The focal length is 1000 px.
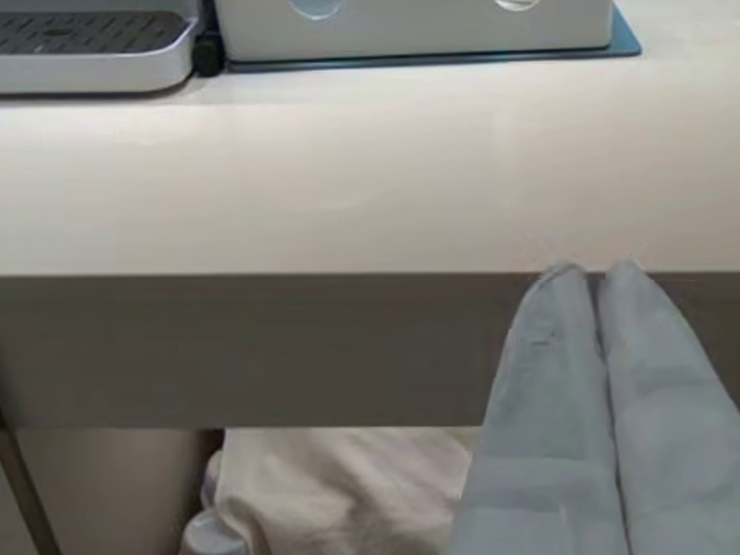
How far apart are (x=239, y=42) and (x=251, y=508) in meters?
0.347

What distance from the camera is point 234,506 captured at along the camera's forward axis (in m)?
0.790

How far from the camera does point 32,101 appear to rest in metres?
0.706

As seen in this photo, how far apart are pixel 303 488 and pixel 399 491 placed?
3.09 inches

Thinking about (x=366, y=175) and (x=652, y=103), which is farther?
(x=652, y=103)

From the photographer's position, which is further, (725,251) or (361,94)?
(361,94)

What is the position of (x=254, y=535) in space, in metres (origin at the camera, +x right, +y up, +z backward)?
(-0.088, -0.199, -0.775)

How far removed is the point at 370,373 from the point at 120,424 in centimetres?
14.7

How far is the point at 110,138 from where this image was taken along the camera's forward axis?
0.649 meters

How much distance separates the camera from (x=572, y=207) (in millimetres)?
527

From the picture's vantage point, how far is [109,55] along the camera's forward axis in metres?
0.692

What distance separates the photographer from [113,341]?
52.8 cm

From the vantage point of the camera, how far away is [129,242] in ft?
1.735

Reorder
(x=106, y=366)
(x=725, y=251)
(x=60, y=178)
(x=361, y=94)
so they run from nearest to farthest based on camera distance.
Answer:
(x=725, y=251) < (x=106, y=366) < (x=60, y=178) < (x=361, y=94)

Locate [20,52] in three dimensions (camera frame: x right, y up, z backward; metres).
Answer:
(-0.226, 0.146, -0.706)

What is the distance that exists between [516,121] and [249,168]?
0.545ft

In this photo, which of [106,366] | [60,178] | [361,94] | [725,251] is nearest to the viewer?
[725,251]

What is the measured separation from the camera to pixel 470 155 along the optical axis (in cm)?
59.2

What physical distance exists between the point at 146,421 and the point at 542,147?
0.898 ft

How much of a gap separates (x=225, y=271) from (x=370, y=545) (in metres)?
0.357

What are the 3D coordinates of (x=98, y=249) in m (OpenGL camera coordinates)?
(-0.134, 0.012, -0.525)

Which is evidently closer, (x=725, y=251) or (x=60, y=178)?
(x=725, y=251)

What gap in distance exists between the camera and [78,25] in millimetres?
753
